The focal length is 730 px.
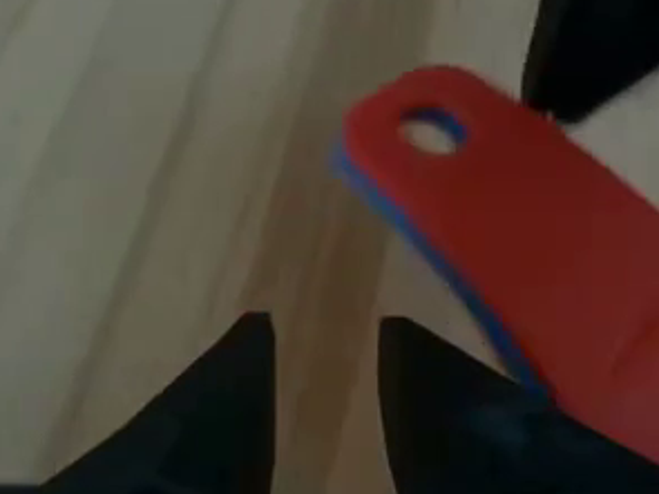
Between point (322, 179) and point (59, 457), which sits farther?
point (322, 179)

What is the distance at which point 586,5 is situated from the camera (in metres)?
0.106

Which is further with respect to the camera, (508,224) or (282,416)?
(282,416)

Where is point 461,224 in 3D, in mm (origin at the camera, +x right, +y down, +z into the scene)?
(18, -3, 104)

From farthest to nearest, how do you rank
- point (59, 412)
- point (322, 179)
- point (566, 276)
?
point (322, 179)
point (59, 412)
point (566, 276)

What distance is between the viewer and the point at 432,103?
11.3 centimetres

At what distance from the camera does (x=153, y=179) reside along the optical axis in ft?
0.464

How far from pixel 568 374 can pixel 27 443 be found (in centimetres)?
8.8

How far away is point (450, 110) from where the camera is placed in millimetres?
113

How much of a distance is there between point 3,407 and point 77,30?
7.6 cm

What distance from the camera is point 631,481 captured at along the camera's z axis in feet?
0.211

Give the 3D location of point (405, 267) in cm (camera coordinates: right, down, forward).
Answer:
(1.6, 0.4, 15.7)

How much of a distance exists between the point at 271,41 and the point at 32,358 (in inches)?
3.30

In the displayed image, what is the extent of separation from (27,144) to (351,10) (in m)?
0.080

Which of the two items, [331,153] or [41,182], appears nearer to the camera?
[41,182]

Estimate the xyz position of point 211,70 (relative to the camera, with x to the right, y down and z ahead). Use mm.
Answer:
(-25, -38, 152)

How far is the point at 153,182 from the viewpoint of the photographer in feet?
0.463

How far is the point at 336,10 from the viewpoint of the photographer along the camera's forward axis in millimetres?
167

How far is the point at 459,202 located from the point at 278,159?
0.057 m

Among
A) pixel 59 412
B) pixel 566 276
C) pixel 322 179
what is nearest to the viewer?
pixel 566 276

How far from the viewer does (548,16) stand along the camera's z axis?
0.112 metres

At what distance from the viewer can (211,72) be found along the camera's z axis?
0.499 ft

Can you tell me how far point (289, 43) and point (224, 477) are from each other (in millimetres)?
119
